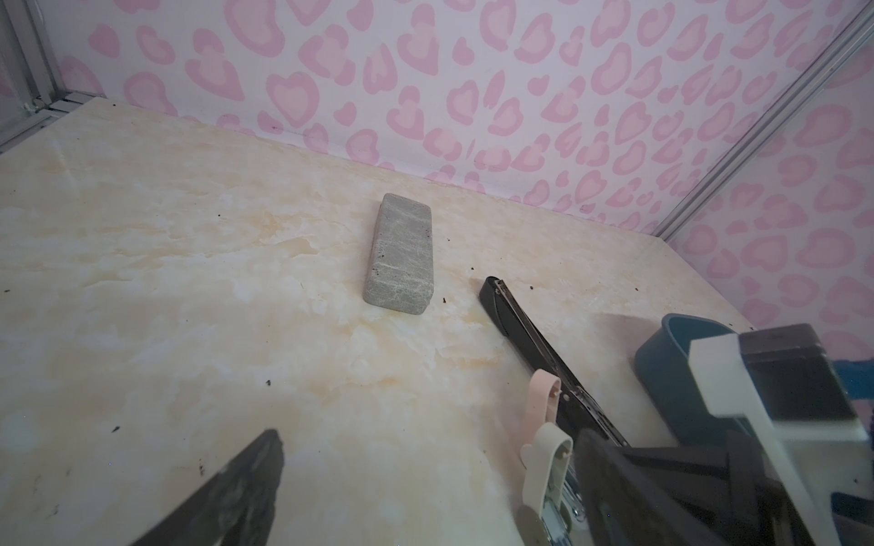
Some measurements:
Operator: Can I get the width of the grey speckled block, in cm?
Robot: 6.6 cm wide.
